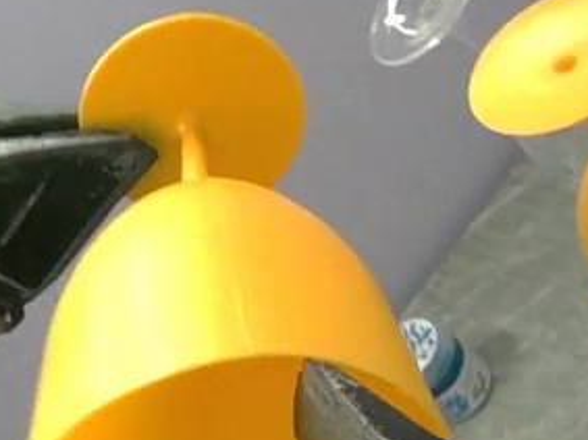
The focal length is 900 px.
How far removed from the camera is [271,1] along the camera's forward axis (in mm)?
776

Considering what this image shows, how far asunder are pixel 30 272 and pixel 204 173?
0.089 meters

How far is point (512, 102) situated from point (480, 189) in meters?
0.540

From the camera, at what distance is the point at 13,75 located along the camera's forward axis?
27.37 inches

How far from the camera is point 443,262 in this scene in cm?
88.8

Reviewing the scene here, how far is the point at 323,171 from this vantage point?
32.87 inches

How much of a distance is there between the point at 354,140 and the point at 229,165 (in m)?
0.546

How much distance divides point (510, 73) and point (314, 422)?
0.930 ft

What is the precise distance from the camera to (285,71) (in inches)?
11.26

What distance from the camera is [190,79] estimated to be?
28.4cm

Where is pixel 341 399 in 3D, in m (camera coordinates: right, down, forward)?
(0.006, 0.023, 0.118)

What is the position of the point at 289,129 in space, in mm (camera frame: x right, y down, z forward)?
(-3, -29, 297)

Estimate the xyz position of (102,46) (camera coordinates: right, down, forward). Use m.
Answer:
(-0.155, -0.140, 0.721)

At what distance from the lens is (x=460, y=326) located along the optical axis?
2.702 ft

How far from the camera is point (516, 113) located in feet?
1.223

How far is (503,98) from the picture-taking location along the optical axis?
38.2 centimetres
